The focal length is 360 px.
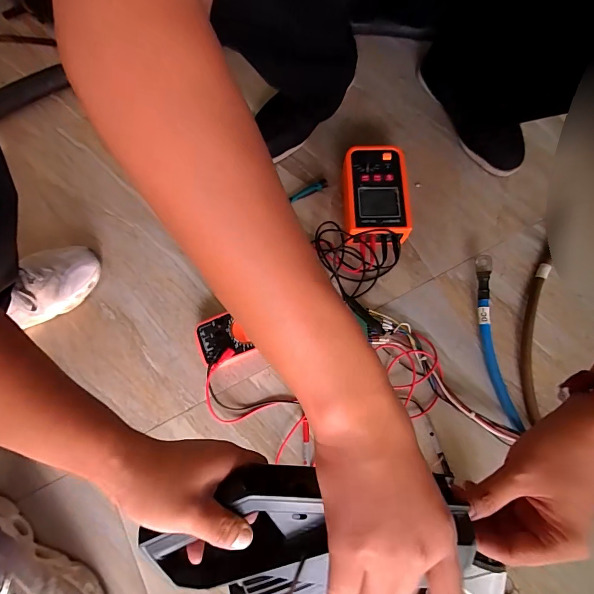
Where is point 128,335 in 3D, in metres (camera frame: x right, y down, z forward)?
(-0.276, 0.063, 0.586)

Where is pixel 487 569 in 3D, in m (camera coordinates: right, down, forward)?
(0.230, 0.329, 0.432)

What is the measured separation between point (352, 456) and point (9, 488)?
22.51 inches

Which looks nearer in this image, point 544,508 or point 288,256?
point 288,256

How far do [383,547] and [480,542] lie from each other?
146mm

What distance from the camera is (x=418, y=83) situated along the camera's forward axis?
2.341 ft

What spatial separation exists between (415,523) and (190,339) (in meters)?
0.449

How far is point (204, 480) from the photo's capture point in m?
0.269

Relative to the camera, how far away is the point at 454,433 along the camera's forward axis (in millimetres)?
546

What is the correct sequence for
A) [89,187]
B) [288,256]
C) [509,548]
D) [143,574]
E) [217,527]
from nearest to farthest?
[288,256] → [217,527] → [509,548] → [143,574] → [89,187]

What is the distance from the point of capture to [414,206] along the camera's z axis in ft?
2.116

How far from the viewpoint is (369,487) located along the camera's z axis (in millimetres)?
215

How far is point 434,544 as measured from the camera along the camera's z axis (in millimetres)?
217

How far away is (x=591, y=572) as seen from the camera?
0.501 metres

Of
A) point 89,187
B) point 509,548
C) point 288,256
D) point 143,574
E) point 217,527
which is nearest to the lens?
point 288,256

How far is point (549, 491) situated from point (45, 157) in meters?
0.887

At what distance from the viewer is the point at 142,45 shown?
0.181 meters

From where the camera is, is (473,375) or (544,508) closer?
(544,508)

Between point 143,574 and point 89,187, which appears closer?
point 143,574

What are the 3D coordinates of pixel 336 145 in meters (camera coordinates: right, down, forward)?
(0.077, -0.298, 0.703)

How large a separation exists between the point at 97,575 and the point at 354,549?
48.5 cm

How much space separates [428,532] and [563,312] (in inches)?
21.27

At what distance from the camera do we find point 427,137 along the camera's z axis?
2.257ft
